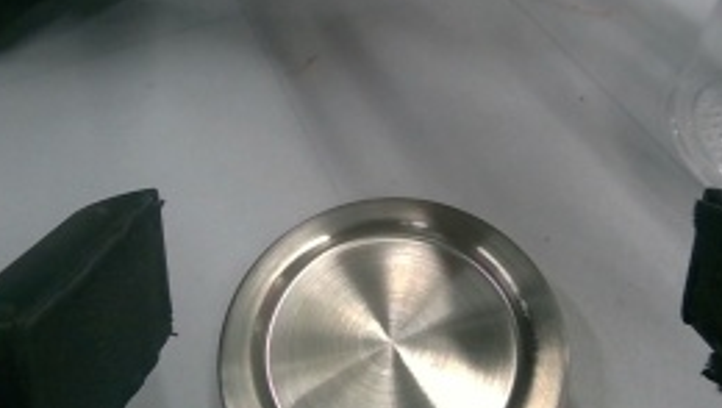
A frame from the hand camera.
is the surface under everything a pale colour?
yes, whitish grey
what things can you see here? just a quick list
a round shiny metal object, two dark gripper jaws, part of something clear, a pale surface
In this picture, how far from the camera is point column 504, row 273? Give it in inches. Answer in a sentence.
The range from the camera to point column 504, row 273 is 5.2 in.
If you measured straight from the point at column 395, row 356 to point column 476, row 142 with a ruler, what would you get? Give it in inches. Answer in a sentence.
As the crow flies, the point at column 395, row 356 to point column 476, row 142 is 3.1 in.
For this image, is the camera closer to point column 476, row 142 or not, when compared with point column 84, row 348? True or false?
false
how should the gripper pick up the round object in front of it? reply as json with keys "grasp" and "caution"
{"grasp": "close the jaws on opposite sides of the outer rim", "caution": "grip gently so the smooth surface doesn't slip or get scratched"}
